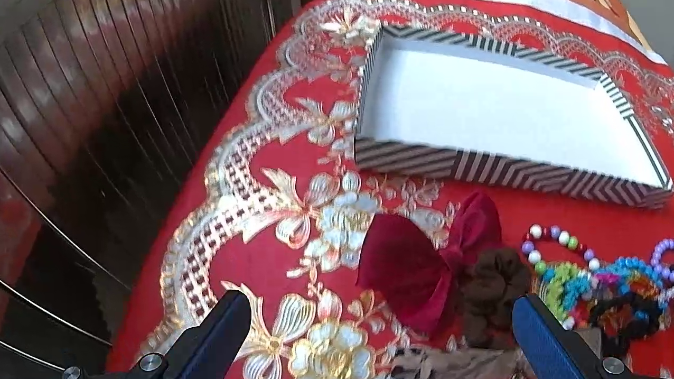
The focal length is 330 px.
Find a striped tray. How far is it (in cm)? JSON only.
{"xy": [451, 105], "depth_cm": 32.3}
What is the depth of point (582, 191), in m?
0.251
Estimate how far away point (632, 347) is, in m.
0.179
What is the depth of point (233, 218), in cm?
23.5
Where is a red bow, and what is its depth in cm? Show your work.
Pixel: (401, 263)
Edges: (384, 213), (461, 272)
Apparent size = √((461 − 384)² + (272 − 213)²) = 97 px
Actual size ≈ 6.1 cm
Distance from the camera = focal length × actual size / apparent size = 330 × 6.1 / 97 = 20.8 cm
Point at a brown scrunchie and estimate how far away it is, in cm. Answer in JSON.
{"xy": [497, 279], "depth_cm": 18.1}
